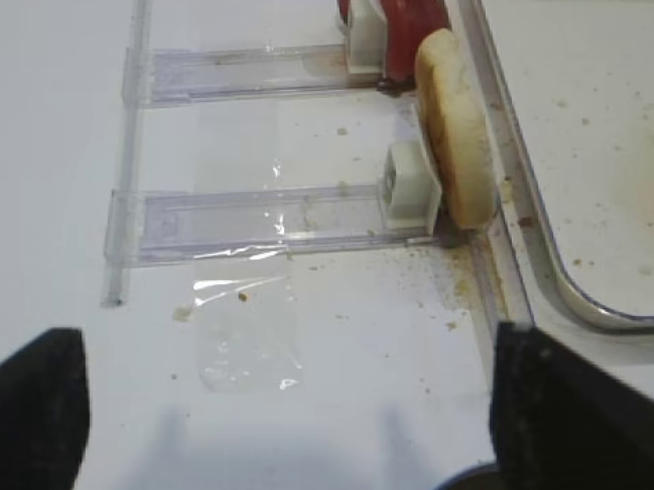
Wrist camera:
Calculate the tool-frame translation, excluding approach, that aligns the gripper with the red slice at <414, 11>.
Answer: 6.5 centimeters to the right, 4.2 centimeters up
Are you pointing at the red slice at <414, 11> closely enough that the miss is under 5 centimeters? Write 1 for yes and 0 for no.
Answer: 0
